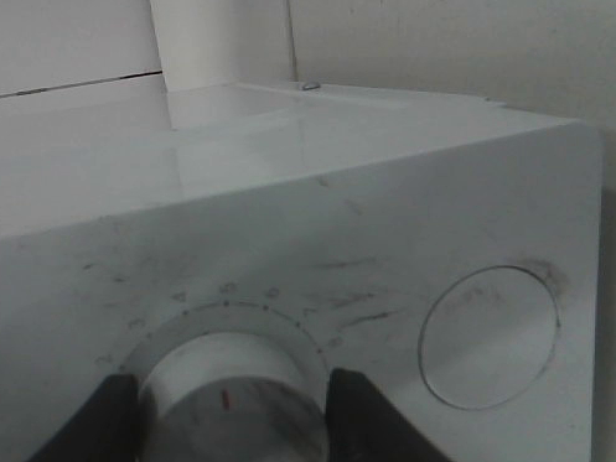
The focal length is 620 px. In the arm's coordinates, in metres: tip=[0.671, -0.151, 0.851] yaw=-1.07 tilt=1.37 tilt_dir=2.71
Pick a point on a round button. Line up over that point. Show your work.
Round button: pixel (490, 331)
Spot straight below the gripper: (230, 421)
Error right in the picture ≈ -0.009 m (measured parallel to the ground, though from here the point appears right of the landing spot)
Error up in the picture ≈ -0.009 m (measured parallel to the ground, though from here the point appears above the landing spot)
Picture right, in the arm's axes = (cos(yaw), sin(yaw)) = (cos(-1.07), sin(-1.07)) = (0.480, -0.877)
Picture up, in the arm's axes = (-sin(yaw), cos(yaw)) = (0.877, 0.480)
Move = error right * picture right + error up * picture up = -0.009 * (0.480, -0.877) + (-0.009) * (0.877, 0.480) = (-0.012, 0.004) m
Goal = tip + move = (0.671, -0.151) + (-0.012, 0.004) = (0.659, -0.147) m
Distance to move = sqrt((-0.012)^2 + 0.004^2) = 0.013 m
Lined up before moving (within 0.02 m)? 0.013 < 0.02, so yes
